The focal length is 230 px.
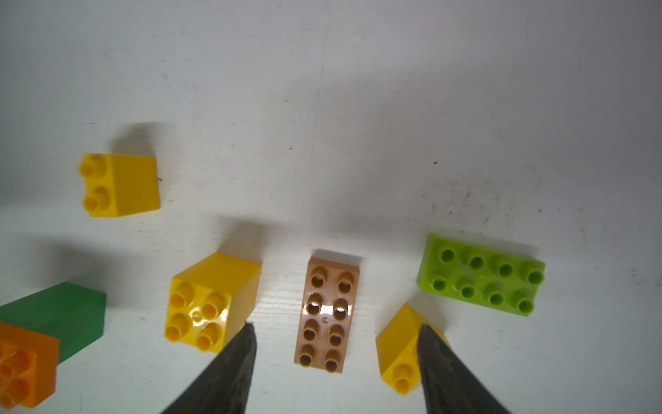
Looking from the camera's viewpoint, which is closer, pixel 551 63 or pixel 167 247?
pixel 551 63

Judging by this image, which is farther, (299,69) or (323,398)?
(323,398)

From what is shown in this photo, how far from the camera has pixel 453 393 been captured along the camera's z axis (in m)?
0.066

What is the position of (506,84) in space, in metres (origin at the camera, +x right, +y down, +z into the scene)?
(0.099, -0.064, 0.131)

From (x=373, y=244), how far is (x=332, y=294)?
1.52 inches

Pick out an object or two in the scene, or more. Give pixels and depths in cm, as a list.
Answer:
- lime brick (482, 274): 13.6 cm
- brown brick (327, 312): 14.4 cm
- small yellow brick (398, 347): 13.1 cm

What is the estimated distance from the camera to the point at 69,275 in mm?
164

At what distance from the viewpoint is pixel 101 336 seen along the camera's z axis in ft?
0.542

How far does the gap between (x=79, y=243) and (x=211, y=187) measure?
0.105 meters

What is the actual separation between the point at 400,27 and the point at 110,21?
17.4 centimetres

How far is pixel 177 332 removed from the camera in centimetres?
11.9

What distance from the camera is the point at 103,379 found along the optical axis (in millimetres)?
173

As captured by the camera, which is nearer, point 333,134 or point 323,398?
point 333,134

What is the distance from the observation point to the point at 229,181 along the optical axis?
5.81 inches

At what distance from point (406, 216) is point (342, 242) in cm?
4.3

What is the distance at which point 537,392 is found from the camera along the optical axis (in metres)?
0.152

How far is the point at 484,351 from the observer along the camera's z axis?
0.498 ft

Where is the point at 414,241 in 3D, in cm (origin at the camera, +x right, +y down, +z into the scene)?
(5.2, 2.1, 14.6)
